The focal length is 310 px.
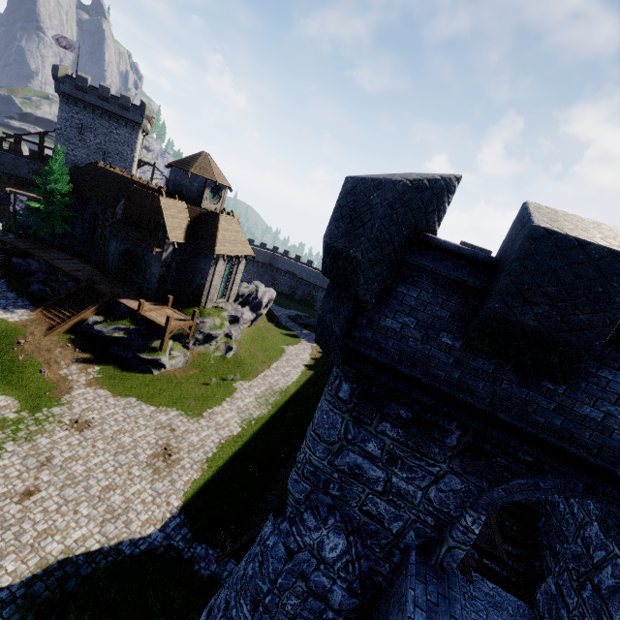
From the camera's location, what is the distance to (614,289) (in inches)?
145

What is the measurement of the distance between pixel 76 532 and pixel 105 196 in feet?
100

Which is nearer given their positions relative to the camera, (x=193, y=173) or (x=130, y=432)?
(x=130, y=432)

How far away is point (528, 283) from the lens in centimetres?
397

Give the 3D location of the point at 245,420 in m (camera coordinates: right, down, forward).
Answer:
(-4.96, 8.55, 23.89)

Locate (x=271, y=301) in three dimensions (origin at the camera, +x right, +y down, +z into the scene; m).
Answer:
(-4.77, -1.03, 38.66)

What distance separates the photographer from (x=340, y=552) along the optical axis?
6383 mm

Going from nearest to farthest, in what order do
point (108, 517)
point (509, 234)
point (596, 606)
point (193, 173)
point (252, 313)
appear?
point (509, 234) → point (596, 606) → point (108, 517) → point (193, 173) → point (252, 313)

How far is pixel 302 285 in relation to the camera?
64250mm

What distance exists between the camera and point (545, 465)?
5113 mm

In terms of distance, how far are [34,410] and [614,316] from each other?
25.3 metres

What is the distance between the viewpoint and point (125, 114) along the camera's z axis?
4491cm

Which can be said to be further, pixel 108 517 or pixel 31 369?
pixel 31 369

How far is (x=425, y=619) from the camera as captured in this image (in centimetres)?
492

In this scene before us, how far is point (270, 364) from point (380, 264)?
97.9 feet

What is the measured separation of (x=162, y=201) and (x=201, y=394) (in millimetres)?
16644

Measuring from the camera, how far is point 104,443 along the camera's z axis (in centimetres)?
1786

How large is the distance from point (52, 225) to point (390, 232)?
40455 mm

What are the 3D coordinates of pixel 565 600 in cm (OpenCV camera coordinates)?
(550, 626, 668)

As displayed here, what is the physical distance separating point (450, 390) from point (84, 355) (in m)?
26.4

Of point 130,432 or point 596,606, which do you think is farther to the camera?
point 130,432

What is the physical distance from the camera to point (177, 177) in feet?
95.8

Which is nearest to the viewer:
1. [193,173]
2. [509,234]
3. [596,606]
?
[509,234]
